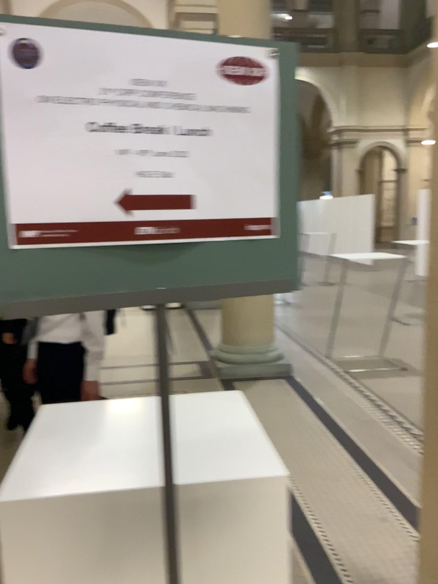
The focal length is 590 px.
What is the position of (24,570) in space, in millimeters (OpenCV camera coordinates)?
(-393, 564, 1192)

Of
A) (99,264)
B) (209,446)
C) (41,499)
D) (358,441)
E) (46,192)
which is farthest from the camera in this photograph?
(358,441)

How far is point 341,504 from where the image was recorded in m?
3.08

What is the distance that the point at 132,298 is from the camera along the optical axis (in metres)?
0.87

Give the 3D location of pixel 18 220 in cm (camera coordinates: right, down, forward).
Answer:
(-27, -10, 81)

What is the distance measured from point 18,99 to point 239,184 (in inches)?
13.3

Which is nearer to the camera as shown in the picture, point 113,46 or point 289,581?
point 113,46

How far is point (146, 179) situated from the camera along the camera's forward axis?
888 millimetres

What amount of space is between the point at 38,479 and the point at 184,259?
2.15ft

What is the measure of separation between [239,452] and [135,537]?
0.30 metres

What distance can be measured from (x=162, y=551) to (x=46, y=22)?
0.99m

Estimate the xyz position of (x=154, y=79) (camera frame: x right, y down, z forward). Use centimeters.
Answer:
(-9, -31, 87)

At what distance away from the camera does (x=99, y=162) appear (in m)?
0.86

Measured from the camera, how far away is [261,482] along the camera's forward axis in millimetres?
1228

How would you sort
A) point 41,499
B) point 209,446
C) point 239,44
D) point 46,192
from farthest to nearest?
point 209,446
point 41,499
point 239,44
point 46,192

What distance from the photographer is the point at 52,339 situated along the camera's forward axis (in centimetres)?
283

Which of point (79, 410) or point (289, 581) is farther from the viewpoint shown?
point (79, 410)

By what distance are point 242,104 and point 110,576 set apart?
962 millimetres

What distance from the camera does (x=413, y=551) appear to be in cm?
253

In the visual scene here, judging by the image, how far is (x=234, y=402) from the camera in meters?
1.70

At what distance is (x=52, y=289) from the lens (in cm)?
84

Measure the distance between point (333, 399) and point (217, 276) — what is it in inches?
161

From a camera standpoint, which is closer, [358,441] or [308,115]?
[308,115]
